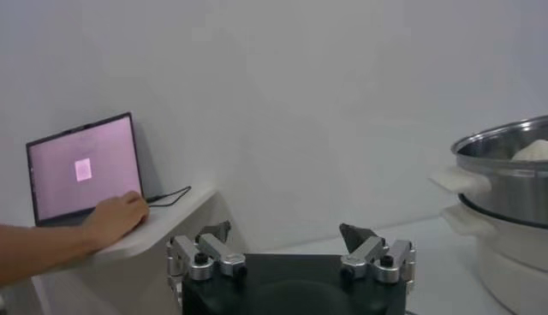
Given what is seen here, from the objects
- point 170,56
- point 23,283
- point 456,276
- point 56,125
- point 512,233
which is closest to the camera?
point 512,233

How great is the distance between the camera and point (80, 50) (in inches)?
29.93

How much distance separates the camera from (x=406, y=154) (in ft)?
2.183

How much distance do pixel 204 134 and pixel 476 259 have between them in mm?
644

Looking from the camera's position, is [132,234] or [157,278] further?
[157,278]

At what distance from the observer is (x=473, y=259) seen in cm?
49.2

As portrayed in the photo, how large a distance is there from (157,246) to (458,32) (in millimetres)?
926

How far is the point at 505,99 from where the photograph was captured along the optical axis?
608 millimetres

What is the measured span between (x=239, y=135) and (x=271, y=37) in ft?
0.823

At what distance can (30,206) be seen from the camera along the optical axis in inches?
34.29

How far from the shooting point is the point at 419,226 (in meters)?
0.656

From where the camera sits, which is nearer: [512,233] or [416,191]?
[512,233]

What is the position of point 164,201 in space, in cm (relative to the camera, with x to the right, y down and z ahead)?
(-28.0, 10.8, 71.1)

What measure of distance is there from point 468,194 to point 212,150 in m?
0.568

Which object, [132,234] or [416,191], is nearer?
[132,234]

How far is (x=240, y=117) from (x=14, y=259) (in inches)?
19.41

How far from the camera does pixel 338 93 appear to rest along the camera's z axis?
0.667m

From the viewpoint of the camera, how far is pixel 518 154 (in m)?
0.439

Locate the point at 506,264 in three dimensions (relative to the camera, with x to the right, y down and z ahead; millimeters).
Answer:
(292, 133, 353)

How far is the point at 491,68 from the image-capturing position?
60.2cm

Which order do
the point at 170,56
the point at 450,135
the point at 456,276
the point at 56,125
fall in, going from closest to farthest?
the point at 456,276
the point at 450,135
the point at 170,56
the point at 56,125

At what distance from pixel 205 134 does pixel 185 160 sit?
9.3cm

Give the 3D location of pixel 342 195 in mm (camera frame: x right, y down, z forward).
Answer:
(168, 93, 709)
